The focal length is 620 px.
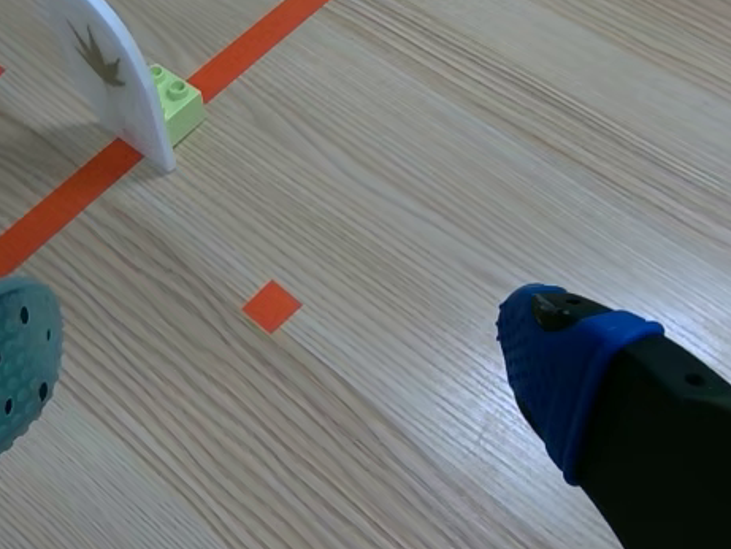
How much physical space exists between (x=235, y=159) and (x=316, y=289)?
0.09 metres

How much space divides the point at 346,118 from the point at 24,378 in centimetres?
25.6

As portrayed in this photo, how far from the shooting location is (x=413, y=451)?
26.0 cm

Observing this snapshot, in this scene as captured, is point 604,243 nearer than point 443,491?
No

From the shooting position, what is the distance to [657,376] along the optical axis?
0.271 ft

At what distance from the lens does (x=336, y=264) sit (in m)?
0.30

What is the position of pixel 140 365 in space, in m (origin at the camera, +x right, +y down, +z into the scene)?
(-0.100, 0.040, 0.269)

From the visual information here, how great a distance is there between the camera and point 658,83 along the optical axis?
13.99 inches

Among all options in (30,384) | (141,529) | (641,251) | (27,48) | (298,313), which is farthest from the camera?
(27,48)

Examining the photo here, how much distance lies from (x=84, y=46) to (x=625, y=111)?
0.28 m

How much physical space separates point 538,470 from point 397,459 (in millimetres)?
59

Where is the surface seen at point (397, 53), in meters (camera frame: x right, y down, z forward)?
(0.018, -0.126, 0.357)

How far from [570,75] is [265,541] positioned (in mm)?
290

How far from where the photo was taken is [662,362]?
0.281ft

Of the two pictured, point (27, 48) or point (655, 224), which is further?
point (27, 48)

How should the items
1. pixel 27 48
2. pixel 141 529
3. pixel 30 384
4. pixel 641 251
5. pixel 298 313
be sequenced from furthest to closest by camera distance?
pixel 27 48 > pixel 641 251 > pixel 298 313 > pixel 141 529 > pixel 30 384

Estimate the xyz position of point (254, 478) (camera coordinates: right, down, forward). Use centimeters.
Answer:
(-4.6, 8.4, 25.1)

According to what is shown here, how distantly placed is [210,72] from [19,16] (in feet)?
0.41

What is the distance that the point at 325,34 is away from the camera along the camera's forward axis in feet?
1.19

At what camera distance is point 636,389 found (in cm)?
8.6

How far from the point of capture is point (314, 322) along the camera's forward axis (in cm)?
28.2

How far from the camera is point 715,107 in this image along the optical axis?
1.147 ft

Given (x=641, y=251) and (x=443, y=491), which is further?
(x=641, y=251)
